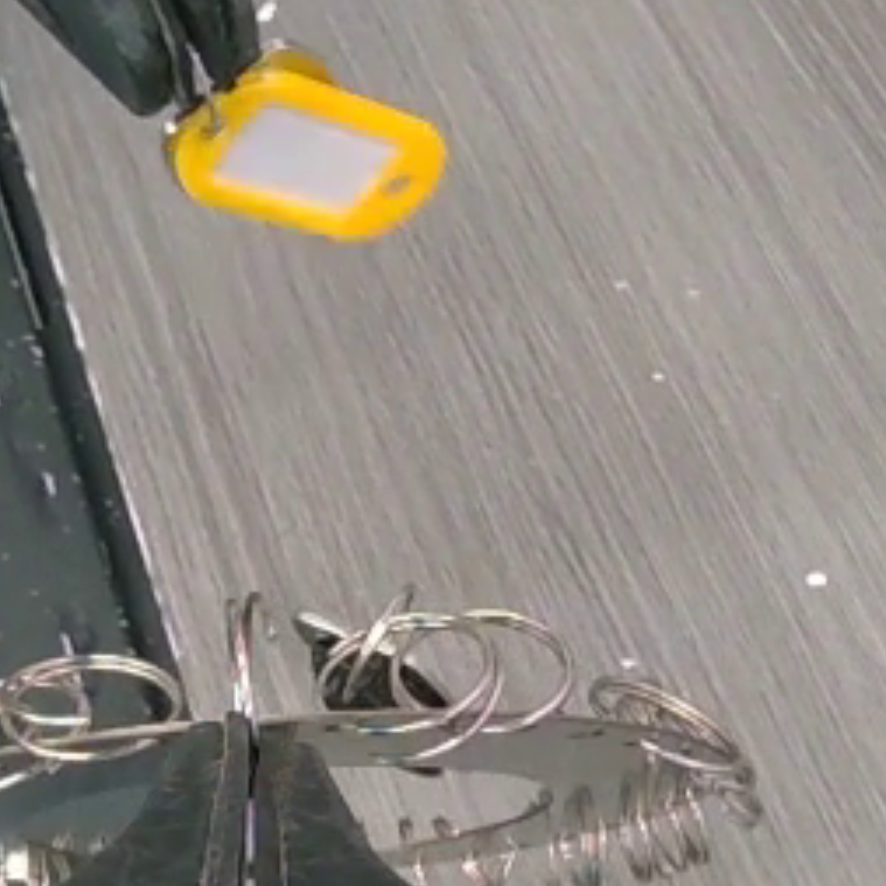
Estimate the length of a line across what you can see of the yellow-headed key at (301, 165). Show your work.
True span ≈ 2.1 cm
Endpoints: (285, 225), (328, 70)
Span in the image = √((328 - 285)² + (225 - 70)²) = 161 px
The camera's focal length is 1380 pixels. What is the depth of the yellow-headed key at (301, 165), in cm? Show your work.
Distance = focal length · true span / span in the image = 1380 · 2.1 / 161 = 18.0 cm
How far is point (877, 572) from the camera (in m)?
0.404
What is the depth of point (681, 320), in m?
0.435
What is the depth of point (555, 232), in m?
0.450
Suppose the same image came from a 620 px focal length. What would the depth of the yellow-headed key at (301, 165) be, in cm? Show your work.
Distance = focal length · true span / span in the image = 620 · 2.1 / 161 = 8.1 cm
